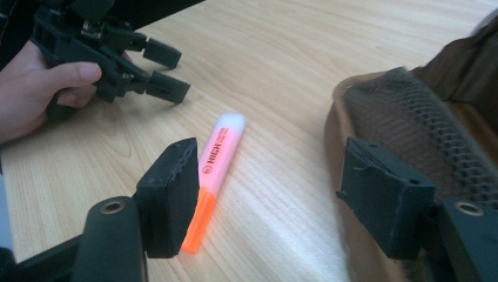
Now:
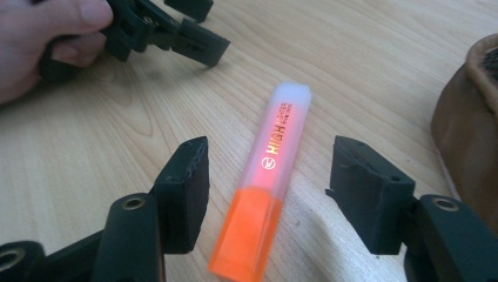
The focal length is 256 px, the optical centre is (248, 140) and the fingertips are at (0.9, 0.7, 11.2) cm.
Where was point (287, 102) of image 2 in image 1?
[225, 127]
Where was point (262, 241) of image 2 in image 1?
[198, 220]
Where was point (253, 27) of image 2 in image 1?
[211, 71]
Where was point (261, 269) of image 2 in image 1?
[197, 239]
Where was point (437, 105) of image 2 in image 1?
[326, 124]
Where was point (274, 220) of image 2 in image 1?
[209, 207]
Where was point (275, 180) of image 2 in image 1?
[211, 181]
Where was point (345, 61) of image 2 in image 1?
[276, 95]
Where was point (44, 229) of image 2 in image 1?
[48, 226]
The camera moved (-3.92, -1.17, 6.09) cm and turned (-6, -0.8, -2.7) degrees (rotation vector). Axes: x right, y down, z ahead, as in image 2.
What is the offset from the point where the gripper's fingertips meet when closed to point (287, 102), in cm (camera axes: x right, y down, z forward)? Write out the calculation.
Same point in image 1: (225, 127)
Lens distortion: small
Corrected for the turn = (225, 127) rotated by (6, 0.8, 2.7) degrees = (230, 99)
Shift in x = 230 − 287 = -57 px
Pixels from centre = 230 − 248 = -18 px
Depth = (focal length × move right − pixels from centre × move ahead) / shift = (256 × (-3.92) − (-18) × 6.09) / (-57) = (-1003.52 − (-109.62)) / (-57) = -893.9 / (-57) = 15.7 cm
Right of the camera = (x − centre x) × depth / focal length = (287 − 248) × 15.7 / 256 = 2.4 cm
Down from the camera = (y − centre y) × depth / focal length = (102 − 140) × 15.7 / 256 = -2.3 cm
From the fingertips = (right, down, depth) − fingertips = (2.4, -2.3, 15.7) − (0.9, 0.7, 11.2) = (1.5, -3.0, 4.5) cm
Would the fingertips close on that exact spot? no
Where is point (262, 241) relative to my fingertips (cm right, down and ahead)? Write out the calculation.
Same point in image 1: (198, 220)
Lens distortion: small
Corrected for the turn = (198, 220) rotated by (6, 0.8, 2.7) degrees = (200, 189)
Shift in x = 200 − 262 = -62 px
Pixels from centre = 200 − 248 = -48 px
Depth = (focal length × move right − pixels from centre × move ahead) / shift = (256 × (-3.92) − (-48) × 6.09) / (-62) = (-1003.52 − (-292.32)) / (-62) = -711.2 / (-62) = 11.5 cm
Right of the camera = (x − centre x) × depth / focal length = (262 − 248) × 11.5 / 256 = 0.6 cm
Down from the camera = (y − centre y) × depth / focal length = (241 − 140) × 11.5 / 256 = 4.5 cm
From the fingertips = (right, down, depth) − fingertips = (0.6, 4.5, 11.5) − (0.9, 0.7, 11.2) = (-0.3, 3.8, 0.3) cm
Would the fingertips close on that exact spot? no
